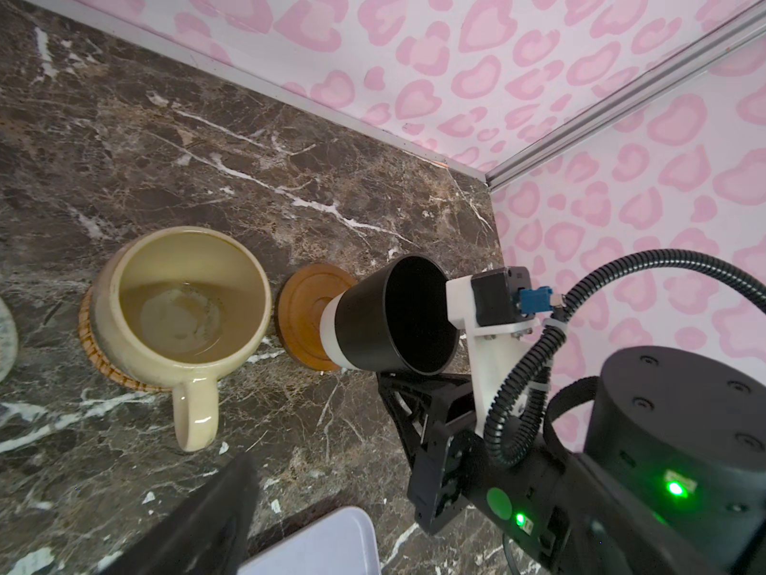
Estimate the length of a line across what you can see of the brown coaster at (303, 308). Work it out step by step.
Real size: about 10.4 cm
Edge pixels: (301, 363), (323, 263)
Apparent size = sqrt((323 - 301)^2 + (363 - 263)^2) = 102 px
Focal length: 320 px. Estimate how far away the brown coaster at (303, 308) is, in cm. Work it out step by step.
Distance = focal length * real size / apparent size = 320 * 10.4 / 102 = 32.6 cm
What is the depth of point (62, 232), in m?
0.236
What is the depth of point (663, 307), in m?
0.523
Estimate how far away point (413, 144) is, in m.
0.556
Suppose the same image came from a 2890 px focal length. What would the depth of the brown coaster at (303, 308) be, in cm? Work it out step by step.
Distance = focal length * real size / apparent size = 2890 * 10.4 / 102 = 294.7 cm
